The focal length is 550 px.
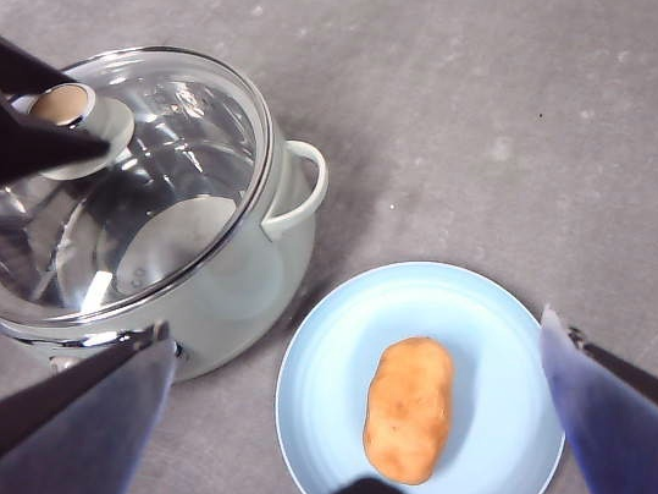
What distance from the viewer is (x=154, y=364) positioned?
116mm

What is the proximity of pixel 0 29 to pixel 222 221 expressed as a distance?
53.8 centimetres

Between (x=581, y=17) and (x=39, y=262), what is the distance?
55.7cm

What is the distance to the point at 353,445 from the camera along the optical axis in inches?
15.47

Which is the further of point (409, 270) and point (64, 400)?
point (409, 270)

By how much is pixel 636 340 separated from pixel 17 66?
17.73 inches

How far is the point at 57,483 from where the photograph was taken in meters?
0.09

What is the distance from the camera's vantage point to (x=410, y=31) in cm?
60.1

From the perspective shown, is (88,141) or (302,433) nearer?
(88,141)

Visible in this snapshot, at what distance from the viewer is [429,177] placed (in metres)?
0.50

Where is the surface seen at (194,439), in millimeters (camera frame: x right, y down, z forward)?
(-101, 145, 428)

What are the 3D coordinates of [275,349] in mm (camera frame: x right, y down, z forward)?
(-43, 82, 449)

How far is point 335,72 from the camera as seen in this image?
594 mm

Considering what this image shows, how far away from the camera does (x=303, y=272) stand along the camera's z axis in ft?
1.44

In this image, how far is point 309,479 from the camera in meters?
0.38

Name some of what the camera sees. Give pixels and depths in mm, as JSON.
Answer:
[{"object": "plate", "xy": [327, 379], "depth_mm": 420}]

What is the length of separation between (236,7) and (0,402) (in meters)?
0.68

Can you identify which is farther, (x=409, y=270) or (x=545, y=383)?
(x=409, y=270)
